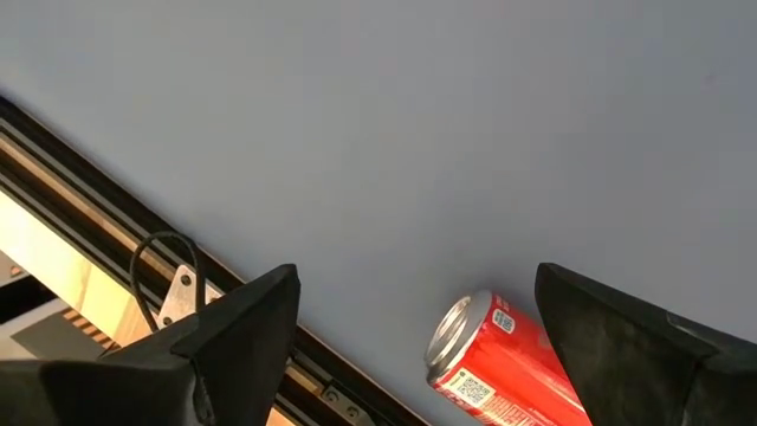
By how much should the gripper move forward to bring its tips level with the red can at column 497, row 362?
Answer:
About 4.1 cm along the axis.
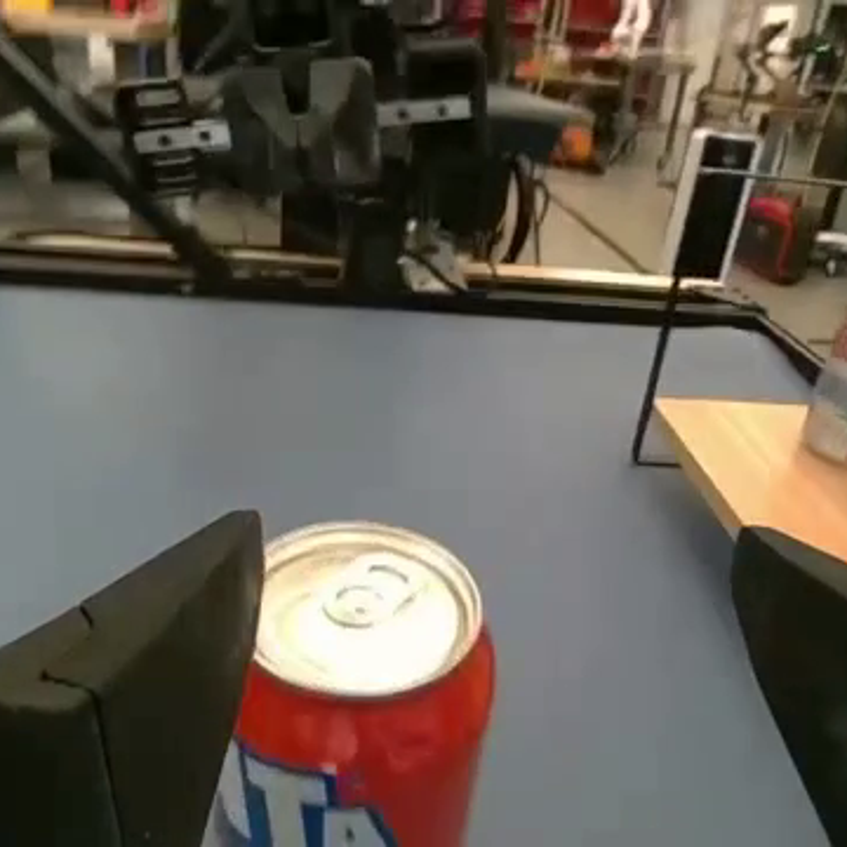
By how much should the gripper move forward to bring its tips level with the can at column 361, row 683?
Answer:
About 2.4 cm along the axis.
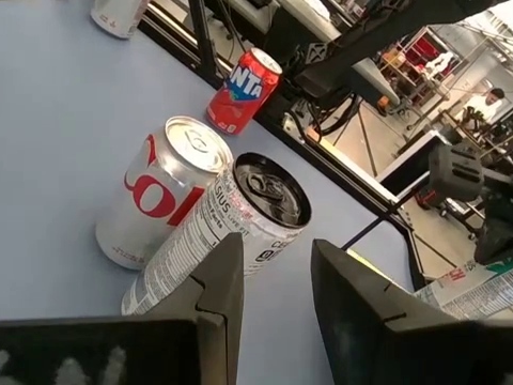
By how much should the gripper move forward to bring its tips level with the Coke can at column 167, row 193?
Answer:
About 12.5 cm along the axis.
